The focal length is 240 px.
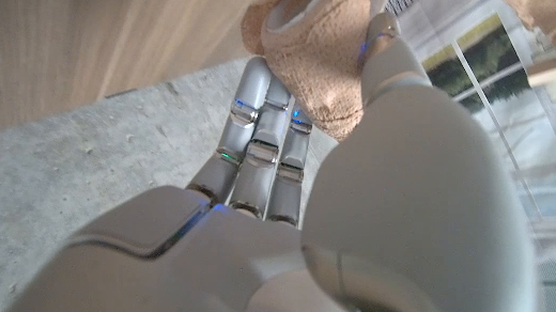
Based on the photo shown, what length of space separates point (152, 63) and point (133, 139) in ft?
0.343

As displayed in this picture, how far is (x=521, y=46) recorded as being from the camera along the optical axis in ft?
1.561

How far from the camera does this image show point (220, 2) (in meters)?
0.320

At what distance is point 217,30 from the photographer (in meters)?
0.384

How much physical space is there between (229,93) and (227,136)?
0.426 m

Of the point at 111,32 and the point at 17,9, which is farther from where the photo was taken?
the point at 111,32

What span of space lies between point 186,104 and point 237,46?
0.153 m

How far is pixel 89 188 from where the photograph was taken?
1.040 feet

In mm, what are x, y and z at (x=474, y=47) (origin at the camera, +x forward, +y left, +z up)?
(519, -454, 231)

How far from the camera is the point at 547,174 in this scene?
521mm

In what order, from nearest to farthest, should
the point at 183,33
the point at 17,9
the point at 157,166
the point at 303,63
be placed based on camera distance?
the point at 303,63 < the point at 17,9 < the point at 183,33 < the point at 157,166

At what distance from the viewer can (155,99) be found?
1.349ft

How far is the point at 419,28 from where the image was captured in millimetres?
561

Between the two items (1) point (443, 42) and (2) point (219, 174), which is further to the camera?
(1) point (443, 42)

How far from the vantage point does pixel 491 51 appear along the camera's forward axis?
0.507m

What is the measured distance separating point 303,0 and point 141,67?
1.029 ft

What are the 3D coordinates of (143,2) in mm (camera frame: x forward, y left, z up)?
(243, 125, 133)

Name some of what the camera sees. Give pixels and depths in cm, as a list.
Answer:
- wrap roll (310, 41): 10.1 cm
